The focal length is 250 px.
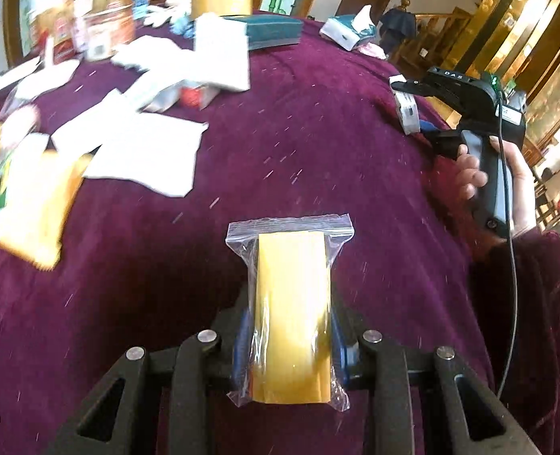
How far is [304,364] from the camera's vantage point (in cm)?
8.7

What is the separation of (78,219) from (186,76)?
139mm

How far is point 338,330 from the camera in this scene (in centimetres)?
8.3

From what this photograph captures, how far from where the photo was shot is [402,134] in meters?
0.284

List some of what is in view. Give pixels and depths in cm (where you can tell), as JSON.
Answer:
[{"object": "clear zip bag", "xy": [290, 307]}, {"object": "purple tablecloth", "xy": [312, 143], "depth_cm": 21.7}, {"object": "yellow pack", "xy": [39, 203]}]

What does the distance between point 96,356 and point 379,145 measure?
30.7 centimetres

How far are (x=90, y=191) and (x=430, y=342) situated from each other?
267 mm

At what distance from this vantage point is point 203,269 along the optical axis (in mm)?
133

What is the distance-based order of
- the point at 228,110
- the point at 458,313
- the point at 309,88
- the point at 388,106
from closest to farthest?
the point at 458,313
the point at 228,110
the point at 309,88
the point at 388,106

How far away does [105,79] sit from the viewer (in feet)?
0.661

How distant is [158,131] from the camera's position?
6.51 inches

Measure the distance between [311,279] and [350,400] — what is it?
0.083 metres

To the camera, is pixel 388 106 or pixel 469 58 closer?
pixel 388 106

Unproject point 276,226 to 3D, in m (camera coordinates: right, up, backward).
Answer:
(-0.002, 0.000, -0.121)

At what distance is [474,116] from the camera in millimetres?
192

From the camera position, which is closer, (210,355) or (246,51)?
(210,355)

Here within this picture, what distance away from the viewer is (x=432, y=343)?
0.143 meters

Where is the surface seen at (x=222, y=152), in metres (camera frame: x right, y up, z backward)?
(-0.044, 0.058, -0.182)
